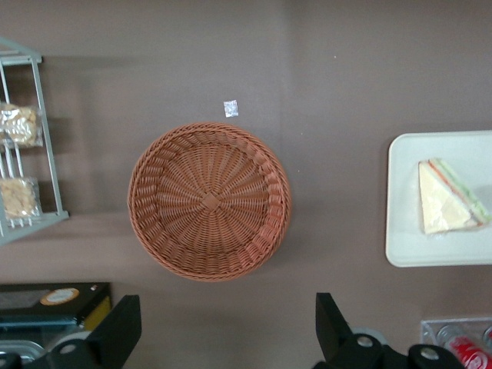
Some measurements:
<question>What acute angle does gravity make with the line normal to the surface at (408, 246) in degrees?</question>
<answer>1</answer>
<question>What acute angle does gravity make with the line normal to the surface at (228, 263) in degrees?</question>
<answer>57</answer>
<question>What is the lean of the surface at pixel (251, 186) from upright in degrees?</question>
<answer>89</answer>
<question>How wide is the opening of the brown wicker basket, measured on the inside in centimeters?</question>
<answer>27.4</answer>
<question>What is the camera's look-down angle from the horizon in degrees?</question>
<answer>83</answer>
